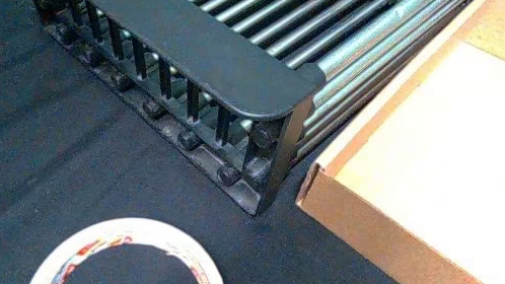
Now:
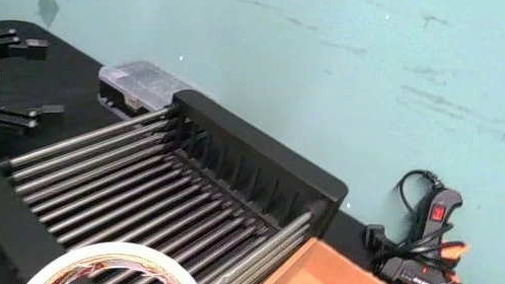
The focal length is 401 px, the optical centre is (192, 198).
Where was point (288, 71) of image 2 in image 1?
out of view
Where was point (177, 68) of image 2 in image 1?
out of view
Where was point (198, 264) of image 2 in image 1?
[323, 40]
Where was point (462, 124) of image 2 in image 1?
out of view
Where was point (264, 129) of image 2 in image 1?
out of view
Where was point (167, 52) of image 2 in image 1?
out of view
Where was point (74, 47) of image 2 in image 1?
out of view
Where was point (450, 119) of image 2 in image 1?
out of view
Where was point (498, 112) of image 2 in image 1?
out of view
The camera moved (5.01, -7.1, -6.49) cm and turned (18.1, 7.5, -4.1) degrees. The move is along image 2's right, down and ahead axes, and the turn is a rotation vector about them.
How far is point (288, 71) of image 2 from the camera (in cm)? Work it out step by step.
In image 1: out of view, so can't triangulate
Depth by eye ≈ 45.3 cm
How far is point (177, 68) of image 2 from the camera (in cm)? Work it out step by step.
In image 1: out of view, so can't triangulate
Depth by eye ≈ 57.6 cm
